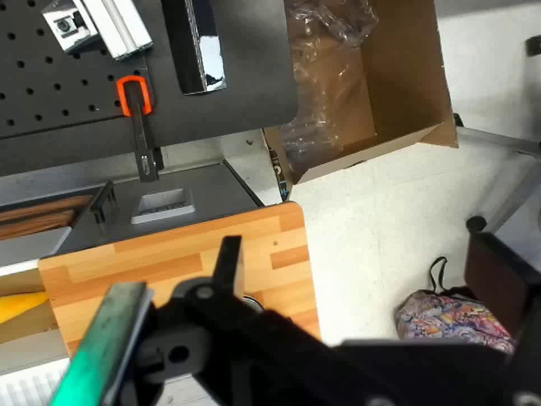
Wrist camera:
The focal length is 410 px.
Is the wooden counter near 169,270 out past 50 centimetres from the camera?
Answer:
Yes.
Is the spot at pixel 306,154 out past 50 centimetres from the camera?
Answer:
Yes.
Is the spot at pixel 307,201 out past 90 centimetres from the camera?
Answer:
Yes.
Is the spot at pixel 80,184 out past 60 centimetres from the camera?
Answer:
Yes.
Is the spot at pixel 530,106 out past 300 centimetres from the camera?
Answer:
No.
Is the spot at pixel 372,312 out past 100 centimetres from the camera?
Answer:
Yes.
